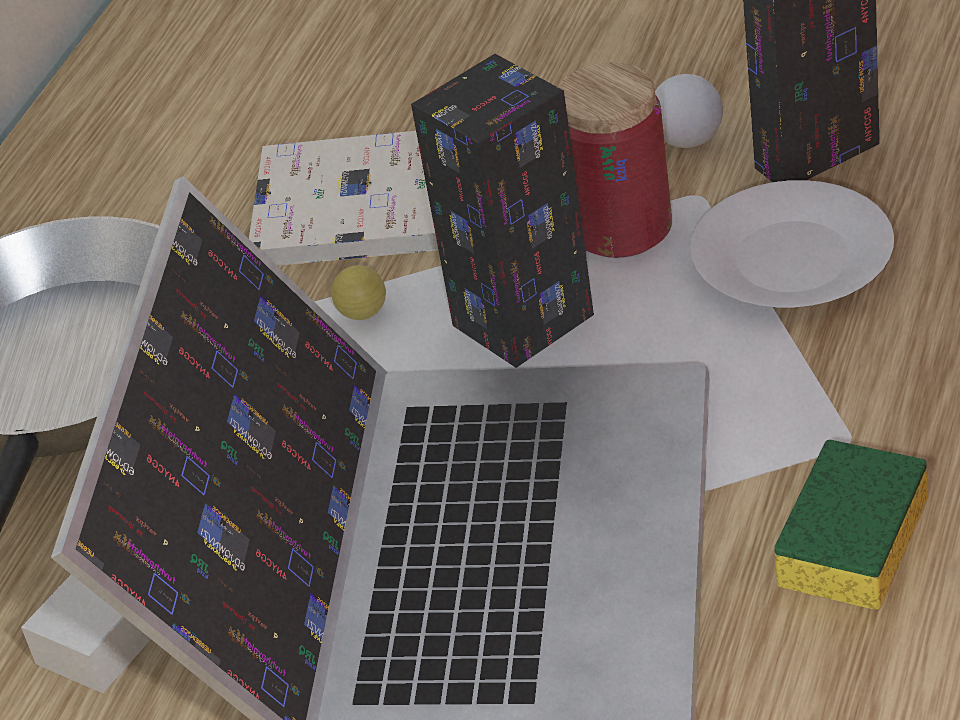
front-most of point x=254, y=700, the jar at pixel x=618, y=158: point x=254, y=700
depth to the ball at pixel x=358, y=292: 1.65 m
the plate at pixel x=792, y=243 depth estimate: 1.67 m
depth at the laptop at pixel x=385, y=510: 1.50 m
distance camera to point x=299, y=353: 1.53 m
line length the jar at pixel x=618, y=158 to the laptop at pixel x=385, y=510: 0.31 m
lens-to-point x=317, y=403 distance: 1.52 m
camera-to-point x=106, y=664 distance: 1.43 m
